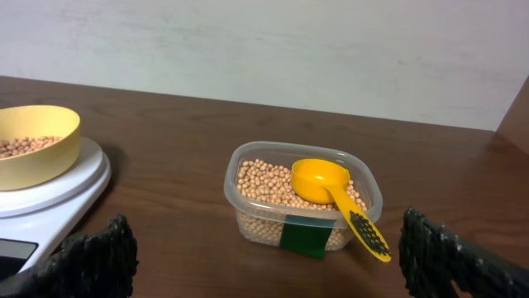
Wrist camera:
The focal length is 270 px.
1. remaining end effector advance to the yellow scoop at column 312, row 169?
Approx. 210 mm.
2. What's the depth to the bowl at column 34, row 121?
Approx. 323 mm.
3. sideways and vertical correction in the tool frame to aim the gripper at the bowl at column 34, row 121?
279 mm left / 34 mm down.
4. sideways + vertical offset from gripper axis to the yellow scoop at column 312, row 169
59 mm right / 86 mm down.
